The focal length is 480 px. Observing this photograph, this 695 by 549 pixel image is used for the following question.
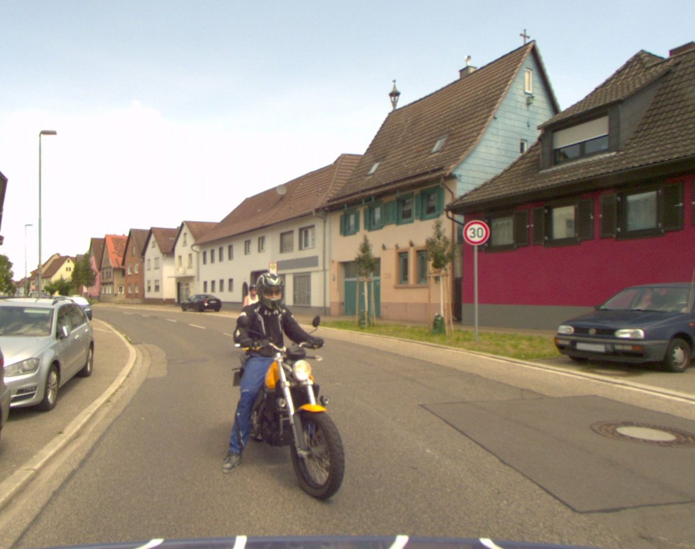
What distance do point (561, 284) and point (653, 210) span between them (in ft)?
9.87

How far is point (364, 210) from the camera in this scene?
2485 cm

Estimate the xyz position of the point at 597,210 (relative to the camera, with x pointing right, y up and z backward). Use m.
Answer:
(6.79, 1.76, -15.64)

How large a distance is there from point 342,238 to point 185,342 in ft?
41.1

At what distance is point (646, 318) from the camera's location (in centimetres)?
940

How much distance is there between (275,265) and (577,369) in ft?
65.6

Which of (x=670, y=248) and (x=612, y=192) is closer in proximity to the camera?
(x=670, y=248)

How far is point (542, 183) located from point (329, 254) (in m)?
12.5

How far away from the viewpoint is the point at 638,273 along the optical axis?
14799 millimetres

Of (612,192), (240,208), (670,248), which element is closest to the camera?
(670,248)

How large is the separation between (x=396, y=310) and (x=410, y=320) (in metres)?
0.93

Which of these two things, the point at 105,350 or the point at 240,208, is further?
the point at 240,208

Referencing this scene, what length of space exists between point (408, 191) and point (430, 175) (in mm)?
1811

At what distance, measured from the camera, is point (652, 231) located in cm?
1469

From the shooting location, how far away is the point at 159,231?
2162 inches

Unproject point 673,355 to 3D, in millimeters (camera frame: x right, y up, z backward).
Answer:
(4814, -1281, -8596)

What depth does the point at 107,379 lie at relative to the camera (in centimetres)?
844

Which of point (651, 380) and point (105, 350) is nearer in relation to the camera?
point (651, 380)

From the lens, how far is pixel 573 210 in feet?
54.0

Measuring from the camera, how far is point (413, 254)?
21.7 metres

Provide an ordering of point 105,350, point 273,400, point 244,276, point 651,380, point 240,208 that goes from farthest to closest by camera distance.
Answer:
point 240,208 > point 244,276 > point 105,350 > point 651,380 > point 273,400

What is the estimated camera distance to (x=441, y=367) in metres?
10.0

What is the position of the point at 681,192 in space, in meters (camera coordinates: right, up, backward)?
(7.95, 1.98, -14.13)
